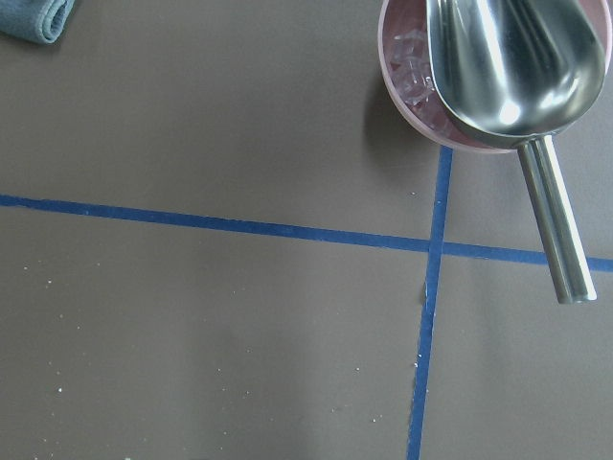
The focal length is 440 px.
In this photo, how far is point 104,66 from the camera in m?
0.368

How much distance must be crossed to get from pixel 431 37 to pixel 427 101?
0.157 feet

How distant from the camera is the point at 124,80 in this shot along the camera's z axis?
1.206ft

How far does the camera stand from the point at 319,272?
359mm

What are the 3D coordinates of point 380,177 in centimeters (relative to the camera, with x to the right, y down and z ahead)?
(5.9, -4.1, 35.7)

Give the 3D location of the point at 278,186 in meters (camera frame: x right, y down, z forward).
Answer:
(-0.024, -0.034, 0.361)

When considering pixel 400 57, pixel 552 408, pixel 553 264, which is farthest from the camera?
pixel 552 408

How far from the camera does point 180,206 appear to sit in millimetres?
365

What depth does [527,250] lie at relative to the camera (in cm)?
35.2

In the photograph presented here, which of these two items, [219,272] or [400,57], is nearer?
[400,57]

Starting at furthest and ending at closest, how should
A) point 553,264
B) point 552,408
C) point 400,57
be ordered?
point 552,408, point 400,57, point 553,264

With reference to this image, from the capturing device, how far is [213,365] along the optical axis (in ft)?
1.189

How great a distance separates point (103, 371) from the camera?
0.367m

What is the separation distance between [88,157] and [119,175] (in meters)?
0.030

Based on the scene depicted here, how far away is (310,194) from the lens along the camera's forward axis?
35.9 centimetres

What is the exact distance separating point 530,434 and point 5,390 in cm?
43.3

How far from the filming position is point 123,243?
14.44 inches

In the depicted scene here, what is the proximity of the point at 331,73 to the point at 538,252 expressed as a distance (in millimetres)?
219

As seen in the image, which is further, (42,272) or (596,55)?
(42,272)

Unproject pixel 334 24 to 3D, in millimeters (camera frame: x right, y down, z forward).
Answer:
(22, -166, 360)

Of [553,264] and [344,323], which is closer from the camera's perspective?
[553,264]

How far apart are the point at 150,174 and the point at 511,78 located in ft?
0.906

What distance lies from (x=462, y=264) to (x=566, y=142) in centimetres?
12.7
